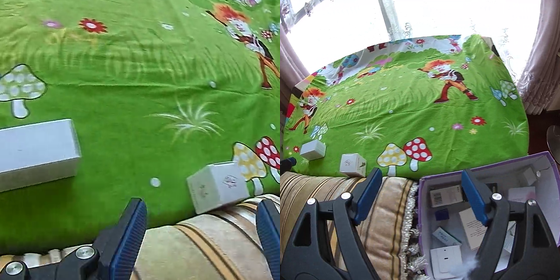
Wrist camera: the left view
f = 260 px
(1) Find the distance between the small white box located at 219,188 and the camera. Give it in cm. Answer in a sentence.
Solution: The depth is 22.3 centimetres.
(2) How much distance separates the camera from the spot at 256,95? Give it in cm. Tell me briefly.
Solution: Roughly 38.2 centimetres from the viewpoint.
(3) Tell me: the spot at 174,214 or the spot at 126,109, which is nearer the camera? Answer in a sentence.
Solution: The spot at 174,214 is nearer the lens.
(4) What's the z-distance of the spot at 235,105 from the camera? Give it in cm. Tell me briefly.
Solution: Maybe 35.4 centimetres.
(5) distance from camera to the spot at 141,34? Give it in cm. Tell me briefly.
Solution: Depth: 35.5 centimetres.
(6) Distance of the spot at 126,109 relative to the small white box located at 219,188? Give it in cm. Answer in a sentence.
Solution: I get 13.2 centimetres.
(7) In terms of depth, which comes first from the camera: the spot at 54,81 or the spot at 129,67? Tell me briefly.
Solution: The spot at 54,81, I think.
